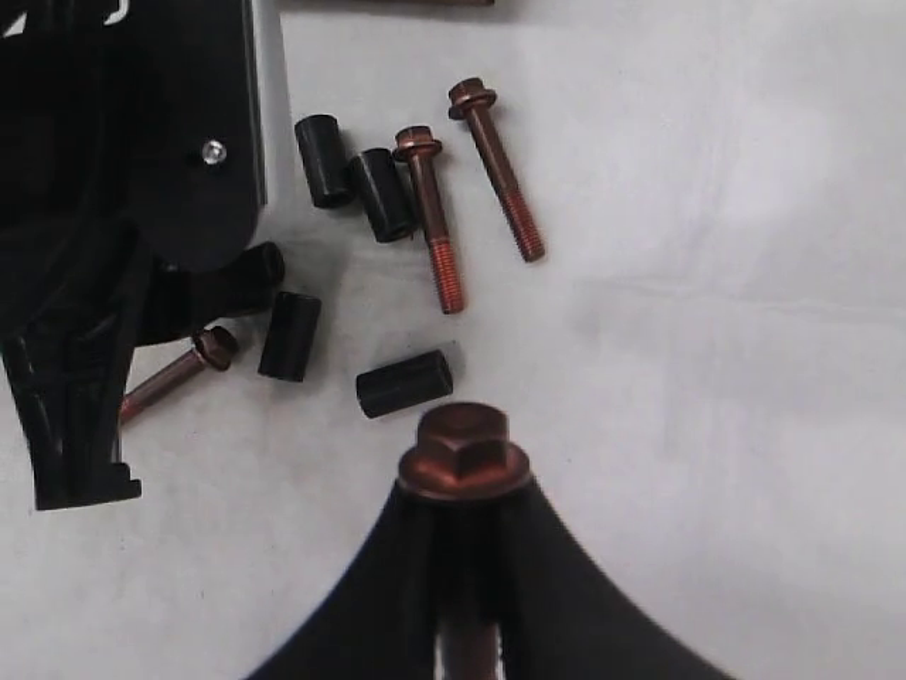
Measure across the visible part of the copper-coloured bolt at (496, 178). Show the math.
Real size ≈ 6.8 cm
Opposite edges: (465, 81), (519, 251)
Size in pixels = √((519 - 465)² + (251 - 81)²) = 178 px
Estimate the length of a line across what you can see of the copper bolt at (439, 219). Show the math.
Real size ≈ 6.8 cm
Opposite edges: (411, 128), (464, 297)
Size in pixels = √((464 - 411)² + (297 - 128)²) = 177 px
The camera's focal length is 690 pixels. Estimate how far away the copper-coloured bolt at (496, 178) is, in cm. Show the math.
Distance from the camera = focal length × real size / size in pixels = 690 × 6.8 / 178 = 26.4 cm
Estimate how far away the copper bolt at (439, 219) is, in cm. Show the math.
Distance from the camera = focal length × real size / size in pixels = 690 × 6.8 / 177 = 26.5 cm
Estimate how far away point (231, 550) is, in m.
0.280
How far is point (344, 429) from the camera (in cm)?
27.7
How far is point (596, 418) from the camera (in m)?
0.261
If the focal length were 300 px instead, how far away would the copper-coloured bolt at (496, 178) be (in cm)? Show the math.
Distance from the camera = focal length × real size / size in pixels = 300 × 6.8 / 178 = 11.5 cm
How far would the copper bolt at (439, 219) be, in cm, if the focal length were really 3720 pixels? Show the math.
Distance from the camera = focal length × real size / size in pixels = 3720 × 6.8 / 177 = 142.9 cm
